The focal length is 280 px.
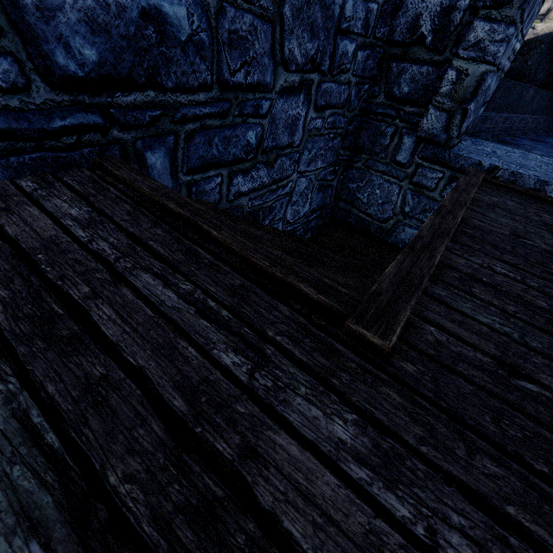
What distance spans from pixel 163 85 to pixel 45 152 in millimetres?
936

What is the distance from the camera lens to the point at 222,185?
3.02 meters

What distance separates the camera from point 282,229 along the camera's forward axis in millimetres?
4676

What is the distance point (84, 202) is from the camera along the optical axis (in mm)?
1423

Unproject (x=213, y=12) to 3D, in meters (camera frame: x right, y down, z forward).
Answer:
(-0.47, -1.96, 2.05)

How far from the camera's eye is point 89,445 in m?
0.66

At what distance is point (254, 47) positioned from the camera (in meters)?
2.47

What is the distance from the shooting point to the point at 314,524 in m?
0.62

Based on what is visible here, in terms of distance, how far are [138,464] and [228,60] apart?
2830 millimetres

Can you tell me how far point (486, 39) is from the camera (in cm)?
337

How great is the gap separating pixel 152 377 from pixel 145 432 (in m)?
0.15

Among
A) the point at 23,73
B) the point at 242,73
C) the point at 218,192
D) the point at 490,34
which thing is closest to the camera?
the point at 23,73

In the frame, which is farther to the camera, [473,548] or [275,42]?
[275,42]

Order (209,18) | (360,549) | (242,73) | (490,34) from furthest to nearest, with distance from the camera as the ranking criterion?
(490,34) → (242,73) → (209,18) → (360,549)

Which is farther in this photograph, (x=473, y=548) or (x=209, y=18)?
(x=209, y=18)

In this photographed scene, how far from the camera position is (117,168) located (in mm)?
1720

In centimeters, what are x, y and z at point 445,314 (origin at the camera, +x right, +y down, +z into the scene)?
(76, 17, 124)

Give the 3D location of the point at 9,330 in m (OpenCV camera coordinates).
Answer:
(-0.81, 0.16, 0.84)

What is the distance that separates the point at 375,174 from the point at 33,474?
18.3 feet

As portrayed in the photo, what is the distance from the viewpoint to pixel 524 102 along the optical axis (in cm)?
624

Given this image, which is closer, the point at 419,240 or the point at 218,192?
the point at 419,240

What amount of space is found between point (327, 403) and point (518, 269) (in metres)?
1.61

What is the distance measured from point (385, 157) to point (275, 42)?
296cm
